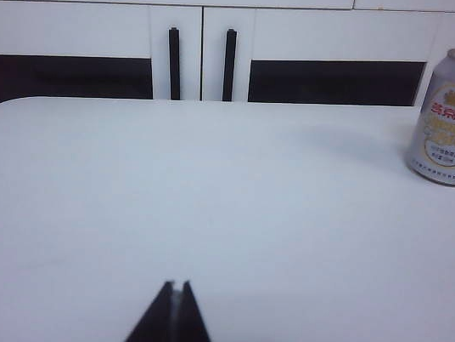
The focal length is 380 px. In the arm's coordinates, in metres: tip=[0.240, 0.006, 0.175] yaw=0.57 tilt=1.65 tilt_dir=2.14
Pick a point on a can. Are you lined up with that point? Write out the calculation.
Can: pixel (441, 152)
Where the gripper would land if lowered vertically: below the picture
Offset right in the picture ≈ 0.218 m
Offset up in the picture ≈ 0.246 m
Picture right, in the arm's axes = (cos(yaw), sin(yaw)) = (cos(0.57), sin(0.57)) = (0.842, 0.540)
Picture up, in the arm's axes = (-sin(yaw), cos(yaw)) = (-0.540, 0.842)
Move = offset right × picture right + offset up × picture up = 0.218 × (0.842, 0.540) + 0.246 × (-0.540, 0.842) = (0.051, 0.325) m
Goal = tip + move = (0.240, 0.006) + (0.051, 0.325) = (0.291, 0.331) m
Length of the move = √(0.051² + 0.325²) = 0.329 m
Lined up (within 0.02 m)? 0.329 ≥ 0.02, so no
